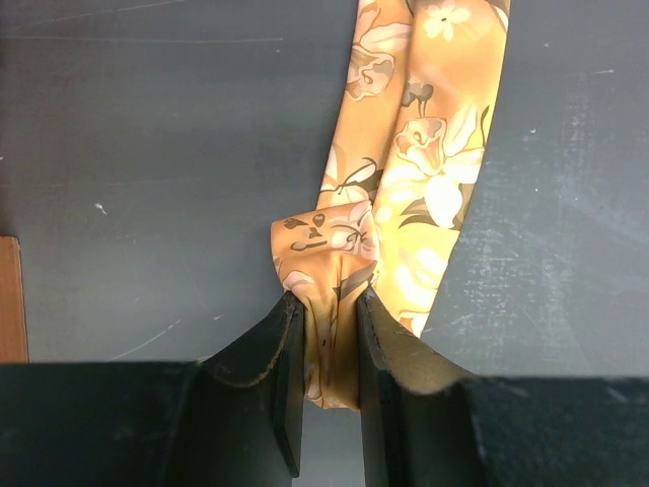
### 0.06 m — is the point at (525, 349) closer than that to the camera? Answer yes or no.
no

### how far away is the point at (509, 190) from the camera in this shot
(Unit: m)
around 0.148 m

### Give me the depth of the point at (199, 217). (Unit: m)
around 0.163 m

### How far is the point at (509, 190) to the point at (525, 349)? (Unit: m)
around 0.061 m

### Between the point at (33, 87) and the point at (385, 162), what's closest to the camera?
the point at (385, 162)

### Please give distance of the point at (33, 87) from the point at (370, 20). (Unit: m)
around 0.148 m

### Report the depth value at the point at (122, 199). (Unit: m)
around 0.167 m

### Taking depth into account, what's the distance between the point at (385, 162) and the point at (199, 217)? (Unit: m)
around 0.079 m

